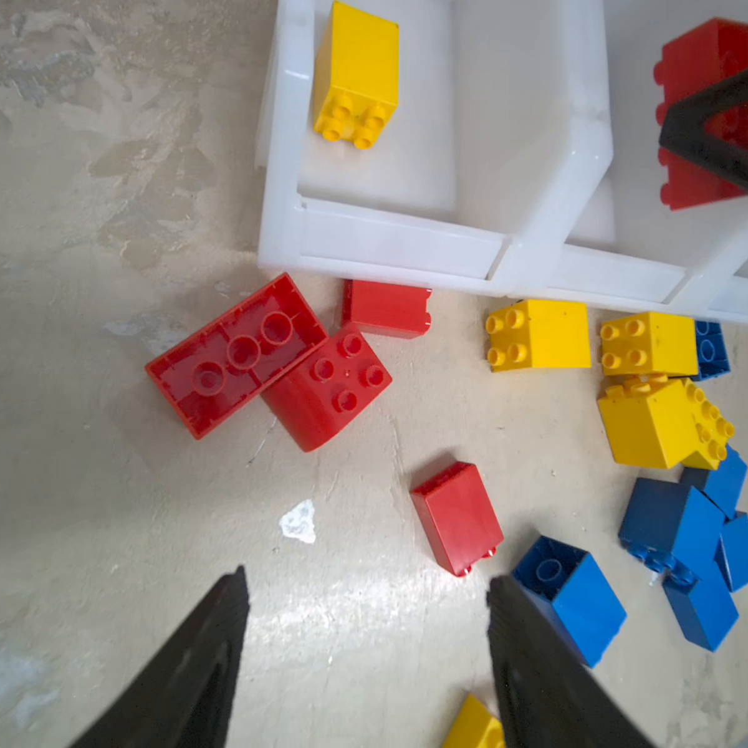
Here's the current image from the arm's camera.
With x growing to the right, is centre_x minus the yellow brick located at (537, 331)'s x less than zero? yes
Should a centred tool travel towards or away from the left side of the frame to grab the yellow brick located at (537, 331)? away from
